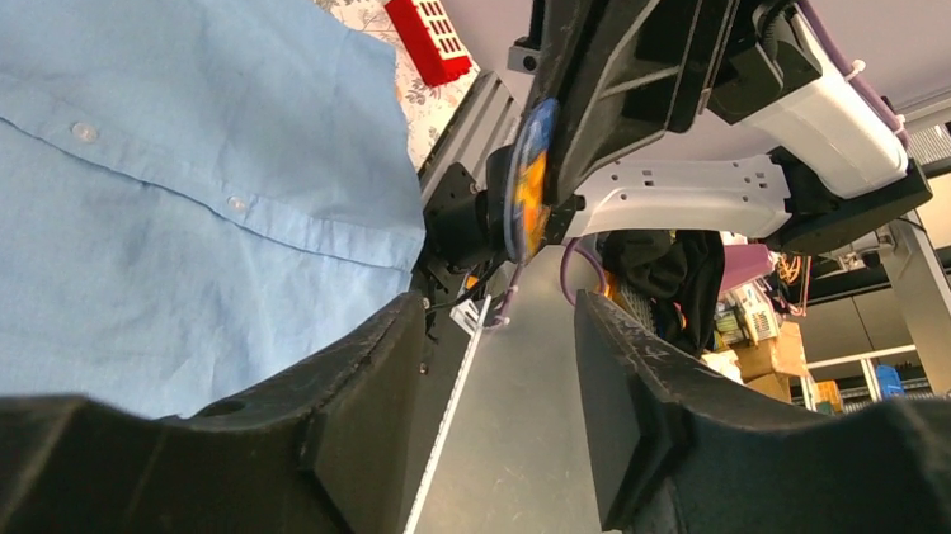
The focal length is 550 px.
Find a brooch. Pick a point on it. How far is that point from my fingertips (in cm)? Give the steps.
Where the fingertips would meet: pixel (502, 304), depth ≈ 14.9 cm
Brooch: pixel (533, 180), depth ≈ 13.8 cm
Forward = object depth - fingertip depth = 13.8 - 14.9 = -1.1 cm
Right of the fingertips ≈ 0.8 cm
Down from the fingertips ≈ -3.2 cm
Straight-line distance = √(forward² + right² + down²) = √((-1.1)² + 0.8² + (-3.2)²) = 3.5 cm
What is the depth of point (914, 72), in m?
0.66
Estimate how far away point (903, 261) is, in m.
0.80
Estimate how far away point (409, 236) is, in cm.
46.3
